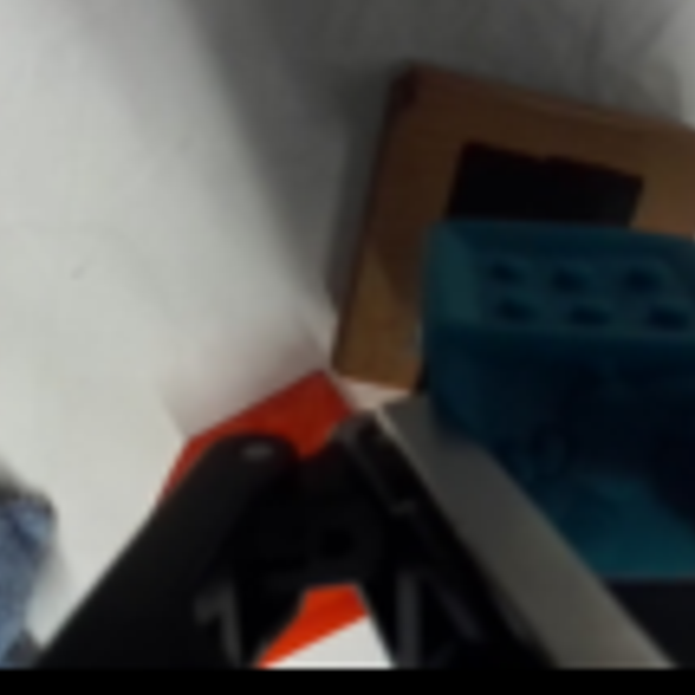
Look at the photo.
Q: In this photo, does the point at (373, 503) lie less than 7 centimetres from the point the shot was taken from?
A: No
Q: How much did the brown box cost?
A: I can't tell the brown box's price from a photo.
Q: Work out how far the teal cube at (620, 386) is from the camera's viewpoint.
A: 10.8 centimetres
Q: For this image, determine the depth of the point at (412, 263).
A: 20.5 centimetres
Q: So which is further, the point at (256, 22) or the point at (672, 412)?
A: The point at (256, 22)
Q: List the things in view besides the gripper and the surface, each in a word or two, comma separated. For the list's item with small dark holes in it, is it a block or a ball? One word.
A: Block
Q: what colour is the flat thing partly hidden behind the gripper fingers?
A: It's a bright orange-red.
